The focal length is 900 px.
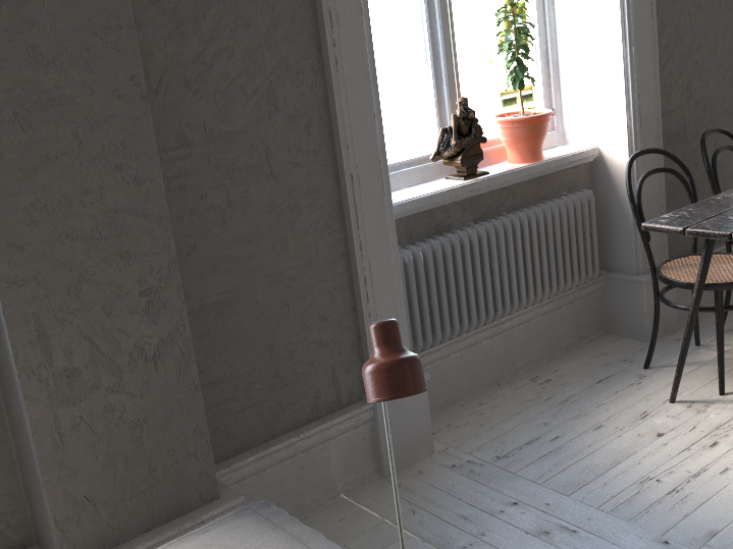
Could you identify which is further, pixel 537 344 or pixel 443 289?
pixel 537 344

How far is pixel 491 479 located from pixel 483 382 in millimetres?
755

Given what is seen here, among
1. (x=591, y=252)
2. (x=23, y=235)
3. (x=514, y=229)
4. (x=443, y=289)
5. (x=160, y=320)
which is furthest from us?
(x=591, y=252)

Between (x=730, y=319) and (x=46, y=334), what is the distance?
126 inches

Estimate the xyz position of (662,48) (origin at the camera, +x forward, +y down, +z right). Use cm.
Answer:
(398, -102, 133)

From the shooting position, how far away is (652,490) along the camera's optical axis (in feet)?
9.61

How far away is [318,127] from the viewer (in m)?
2.93

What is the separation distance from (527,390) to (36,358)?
2.14m

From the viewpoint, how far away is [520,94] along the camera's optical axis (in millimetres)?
3839

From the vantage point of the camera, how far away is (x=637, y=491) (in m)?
2.94

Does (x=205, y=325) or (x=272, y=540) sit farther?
(x=205, y=325)

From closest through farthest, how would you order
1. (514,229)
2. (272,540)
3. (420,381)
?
(420,381)
(272,540)
(514,229)

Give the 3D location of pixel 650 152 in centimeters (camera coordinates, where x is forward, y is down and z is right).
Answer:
(377, -52, 120)

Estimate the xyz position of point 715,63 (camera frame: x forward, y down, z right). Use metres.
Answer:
(4.25, -1.01, 1.68)

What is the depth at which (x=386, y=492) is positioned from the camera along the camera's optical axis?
315 cm

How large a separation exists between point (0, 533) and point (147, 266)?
825mm

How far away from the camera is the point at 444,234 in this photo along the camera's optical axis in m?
3.57

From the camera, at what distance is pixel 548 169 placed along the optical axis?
3.88 meters

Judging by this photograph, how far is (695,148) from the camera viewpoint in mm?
4243

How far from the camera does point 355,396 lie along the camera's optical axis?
10.4 ft

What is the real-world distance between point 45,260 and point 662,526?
192cm

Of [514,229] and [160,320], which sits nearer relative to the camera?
[160,320]

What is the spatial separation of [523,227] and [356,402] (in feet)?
3.62
